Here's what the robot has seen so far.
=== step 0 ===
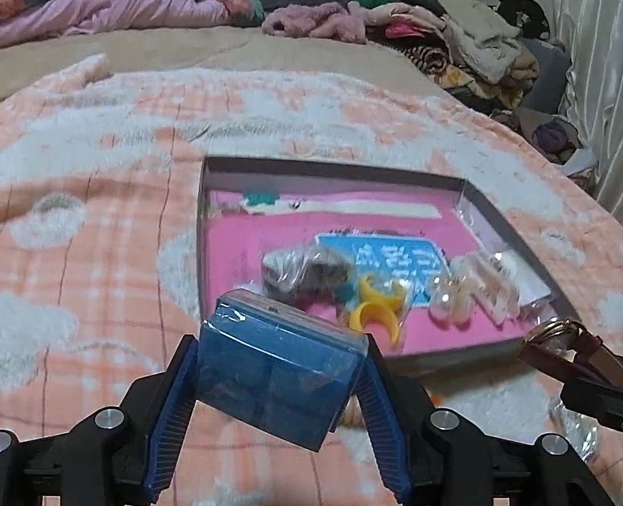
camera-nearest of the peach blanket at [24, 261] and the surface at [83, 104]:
the peach blanket at [24, 261]
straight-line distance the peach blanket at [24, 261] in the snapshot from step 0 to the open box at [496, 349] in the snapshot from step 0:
36.6 cm
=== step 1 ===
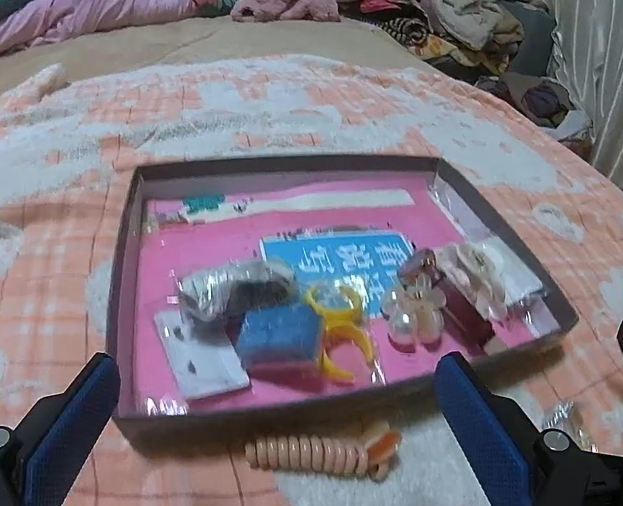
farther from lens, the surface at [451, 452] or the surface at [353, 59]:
the surface at [353, 59]
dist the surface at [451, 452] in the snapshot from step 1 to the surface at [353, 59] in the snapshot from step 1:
88.2 cm
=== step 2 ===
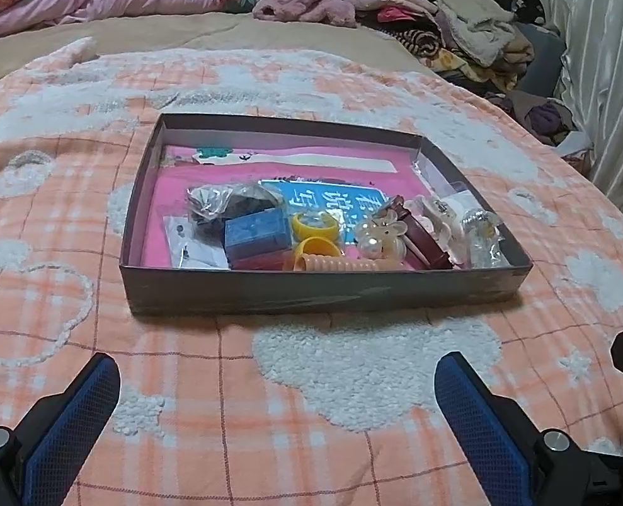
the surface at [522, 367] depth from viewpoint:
25.3 cm
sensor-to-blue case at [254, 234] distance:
24.9 cm
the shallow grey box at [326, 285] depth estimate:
23.3 cm
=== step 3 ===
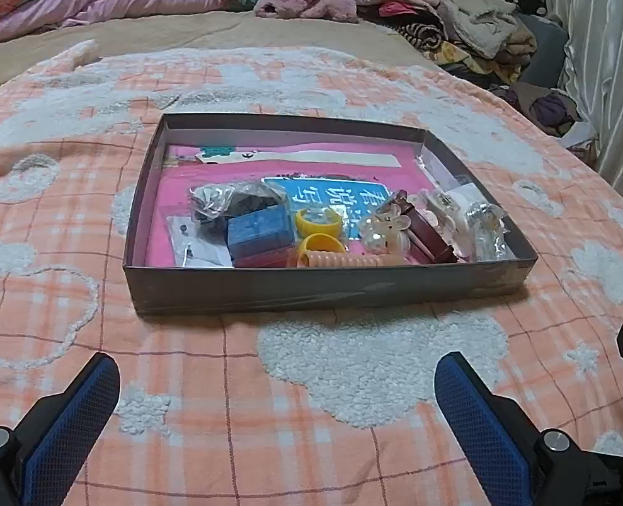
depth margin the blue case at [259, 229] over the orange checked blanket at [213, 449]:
7.9 cm
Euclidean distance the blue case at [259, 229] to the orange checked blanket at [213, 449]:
14.1 cm
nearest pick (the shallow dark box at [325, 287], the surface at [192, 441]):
the surface at [192, 441]
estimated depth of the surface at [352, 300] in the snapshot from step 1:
25.5 cm
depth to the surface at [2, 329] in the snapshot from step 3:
18.4 cm
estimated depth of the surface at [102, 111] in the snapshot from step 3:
43.2 cm
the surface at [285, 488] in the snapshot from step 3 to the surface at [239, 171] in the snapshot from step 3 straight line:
27.7 cm
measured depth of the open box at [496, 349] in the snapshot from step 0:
24.2 cm
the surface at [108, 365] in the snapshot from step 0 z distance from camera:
20.1 cm
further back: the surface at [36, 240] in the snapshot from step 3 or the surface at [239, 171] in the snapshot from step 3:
the surface at [239, 171] in the snapshot from step 3
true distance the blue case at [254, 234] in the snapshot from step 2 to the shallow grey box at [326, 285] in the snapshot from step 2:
5.8 cm
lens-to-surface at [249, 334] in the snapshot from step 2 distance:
22.9 cm
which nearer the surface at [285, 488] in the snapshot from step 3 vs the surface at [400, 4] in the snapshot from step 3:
the surface at [285, 488] in the snapshot from step 3
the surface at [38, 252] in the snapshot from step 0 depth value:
26.1 cm
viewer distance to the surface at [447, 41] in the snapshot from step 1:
151.9 cm
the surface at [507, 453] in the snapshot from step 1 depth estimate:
6.7 cm
